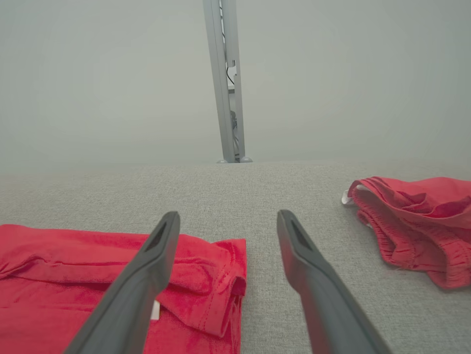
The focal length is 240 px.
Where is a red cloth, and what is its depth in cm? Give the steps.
Location: (455, 226)
Edge pixels: (438, 284), (452, 179)
Span in the image = √((452 − 438)² + (284 − 179)²) = 106 px
Physical span ≈ 8.6 cm
Distance from the camera = focal length × physical span ÷ span in the image = 240 × 8.6 ÷ 106 = 19.5 cm
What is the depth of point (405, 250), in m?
0.198
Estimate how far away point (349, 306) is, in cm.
6.3
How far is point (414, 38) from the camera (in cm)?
52.6
